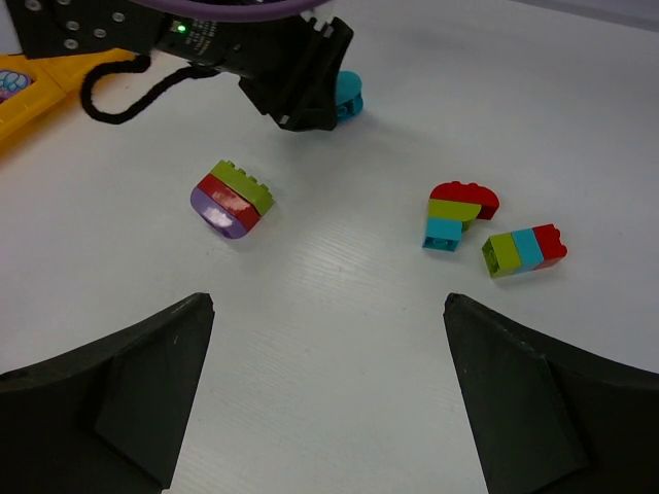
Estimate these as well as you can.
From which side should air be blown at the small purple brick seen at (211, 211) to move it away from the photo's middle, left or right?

Right.

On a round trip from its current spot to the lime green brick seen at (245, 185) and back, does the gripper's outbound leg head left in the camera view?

Yes.

